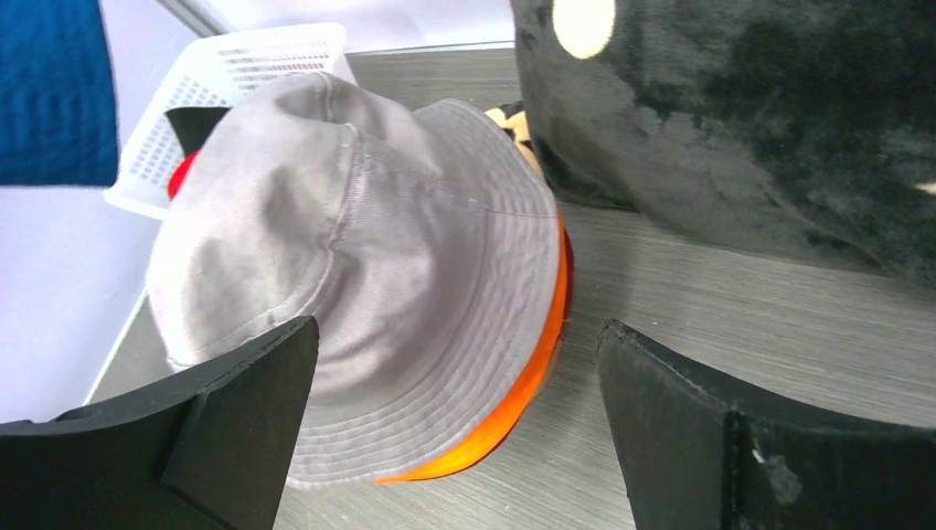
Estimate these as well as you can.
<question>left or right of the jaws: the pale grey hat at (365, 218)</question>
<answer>left</answer>
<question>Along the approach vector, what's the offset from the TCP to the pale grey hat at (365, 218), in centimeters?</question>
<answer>5.7</answer>
